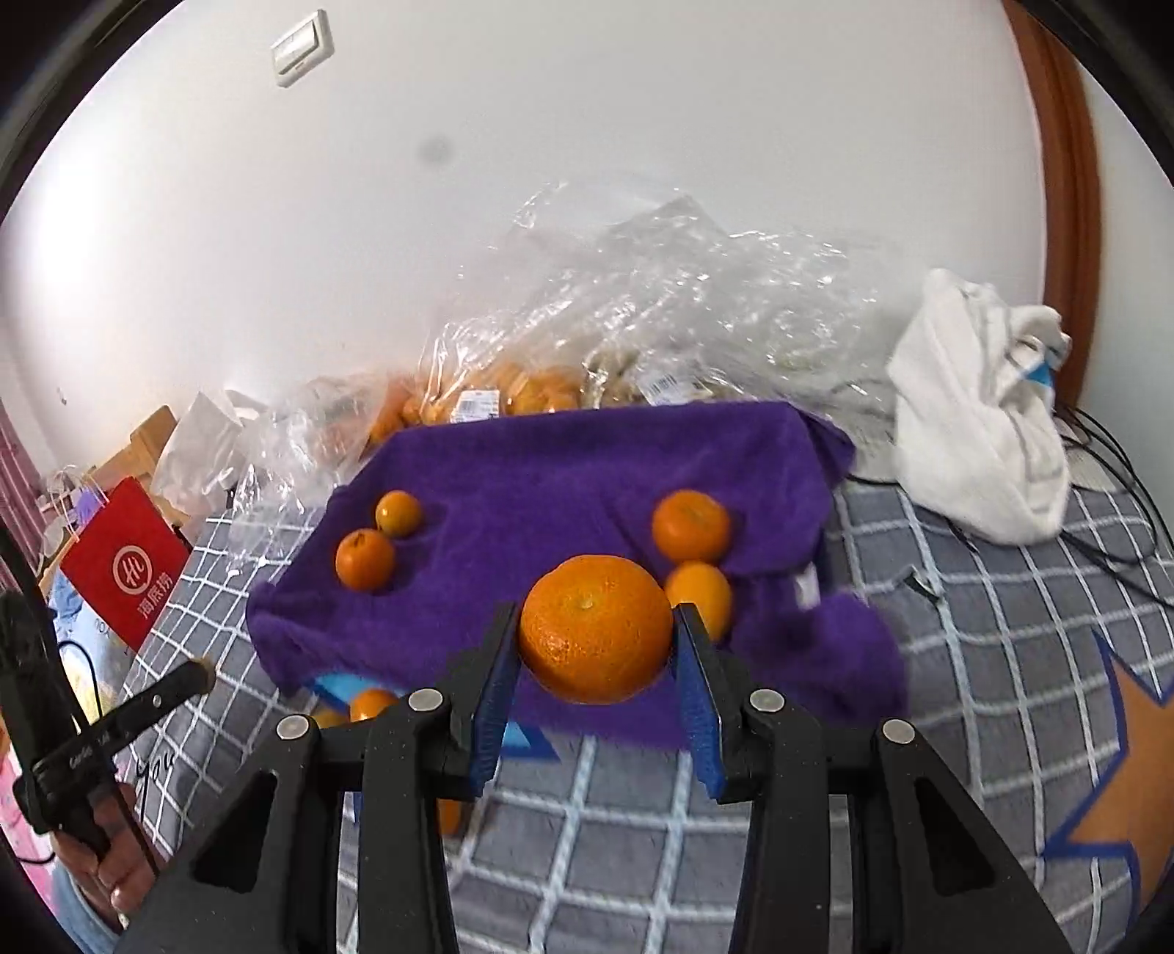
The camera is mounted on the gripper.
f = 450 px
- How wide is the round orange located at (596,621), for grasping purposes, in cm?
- 3.7 centimetres
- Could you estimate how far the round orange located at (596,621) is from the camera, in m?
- 0.101 metres
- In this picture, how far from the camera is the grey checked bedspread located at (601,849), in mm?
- 140 millimetres
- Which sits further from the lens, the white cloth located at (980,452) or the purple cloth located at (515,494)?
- The purple cloth
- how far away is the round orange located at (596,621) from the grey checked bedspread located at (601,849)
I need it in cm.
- 11.7 centimetres
